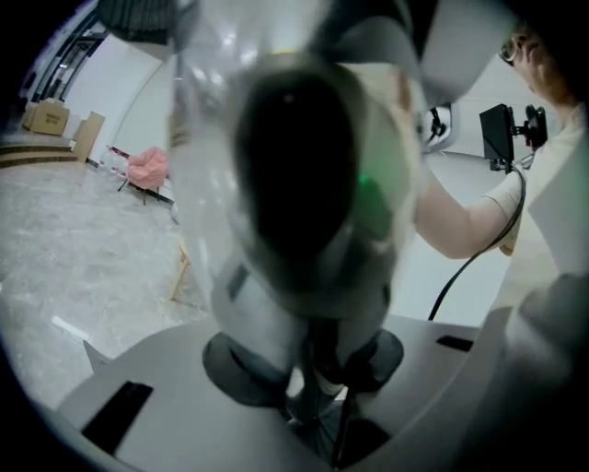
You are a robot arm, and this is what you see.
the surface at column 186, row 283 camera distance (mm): 1013
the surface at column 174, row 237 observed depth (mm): 1442
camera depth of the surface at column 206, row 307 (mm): 941
